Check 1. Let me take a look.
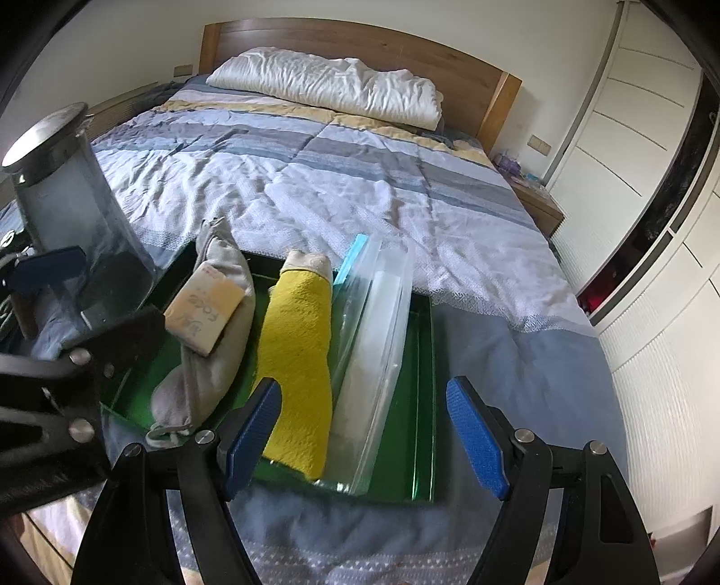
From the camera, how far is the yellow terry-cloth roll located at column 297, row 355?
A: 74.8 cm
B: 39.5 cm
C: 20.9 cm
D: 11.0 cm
C
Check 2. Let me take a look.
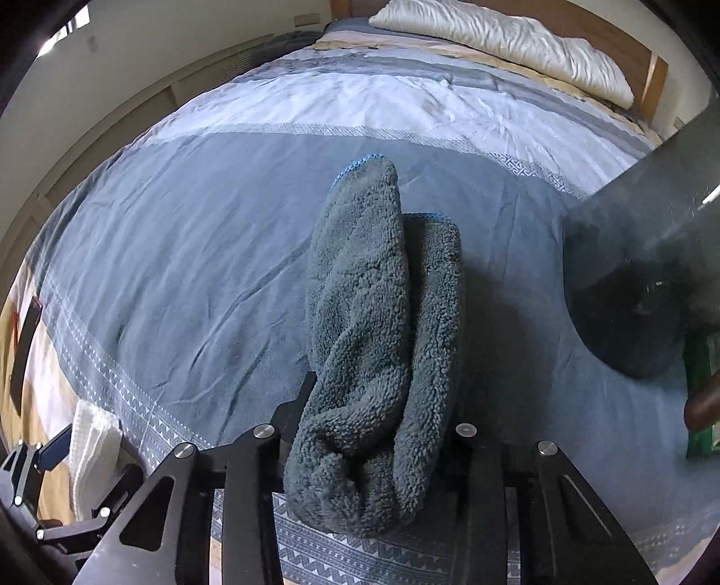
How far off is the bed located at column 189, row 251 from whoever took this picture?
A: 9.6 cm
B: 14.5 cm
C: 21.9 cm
B
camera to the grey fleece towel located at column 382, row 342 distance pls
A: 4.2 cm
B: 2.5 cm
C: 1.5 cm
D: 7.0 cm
D
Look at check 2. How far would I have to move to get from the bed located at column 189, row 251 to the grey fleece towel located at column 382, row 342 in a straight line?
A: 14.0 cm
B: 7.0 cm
A
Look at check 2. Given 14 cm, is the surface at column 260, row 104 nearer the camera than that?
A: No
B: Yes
A
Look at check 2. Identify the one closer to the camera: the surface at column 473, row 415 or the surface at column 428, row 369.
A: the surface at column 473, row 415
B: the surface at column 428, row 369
B
